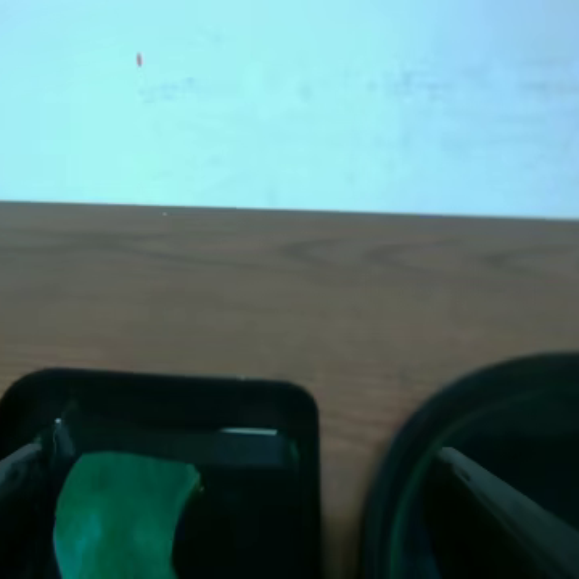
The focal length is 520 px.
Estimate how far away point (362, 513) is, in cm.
28.6
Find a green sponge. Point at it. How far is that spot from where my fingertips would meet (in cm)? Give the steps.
Where the fingertips would meet: at (234, 474), depth ≈ 9.5 cm
Green sponge: at (124, 497), depth ≈ 26.2 cm
Forward = object depth − fingertip depth = 26.2 − 9.5 = 16.7 cm
Right of the fingertips ≈ -5.7 cm
Down from the fingertips ≈ 7.1 cm
Total distance = √(forward² + right² + down²) = √(16.7² + (-5.7)² + 7.1²) = 19.0 cm
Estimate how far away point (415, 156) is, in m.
0.565
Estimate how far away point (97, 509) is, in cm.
25.5
